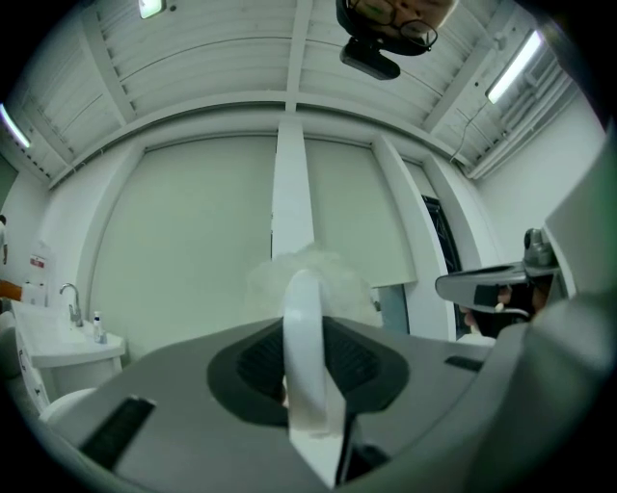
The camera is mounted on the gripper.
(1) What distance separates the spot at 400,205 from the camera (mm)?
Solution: 1097 millimeters
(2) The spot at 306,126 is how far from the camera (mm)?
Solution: 1165 millimeters
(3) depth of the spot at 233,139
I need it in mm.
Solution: 1112 millimeters
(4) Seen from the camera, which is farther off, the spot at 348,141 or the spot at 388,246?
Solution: the spot at 348,141
